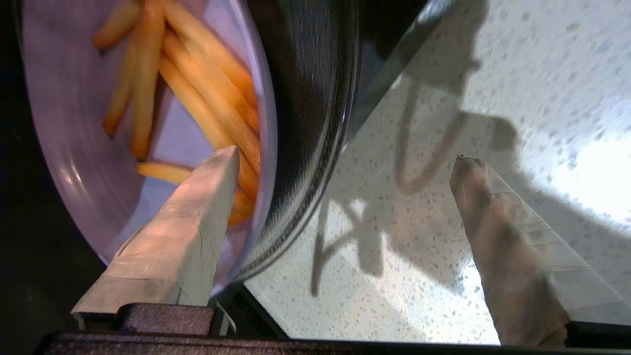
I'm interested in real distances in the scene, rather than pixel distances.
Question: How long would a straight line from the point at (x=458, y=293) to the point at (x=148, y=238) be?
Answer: Around 165 millimetres.

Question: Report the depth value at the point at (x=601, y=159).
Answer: Around 131 millimetres.

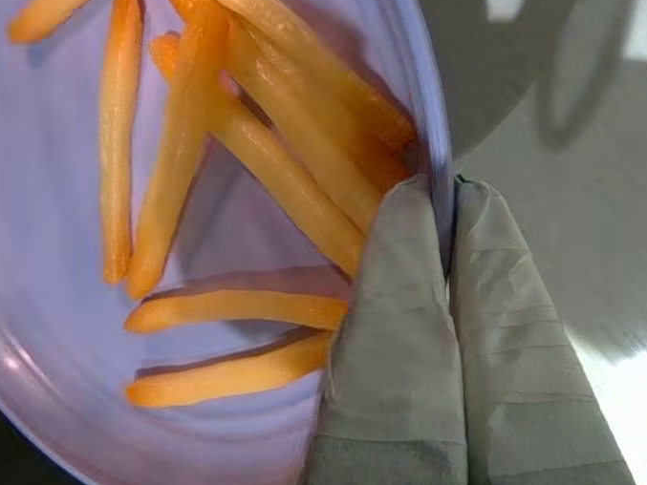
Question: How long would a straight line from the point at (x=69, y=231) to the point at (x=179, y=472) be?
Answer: Around 89 millimetres.

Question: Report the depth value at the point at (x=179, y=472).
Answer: Around 184 millimetres.

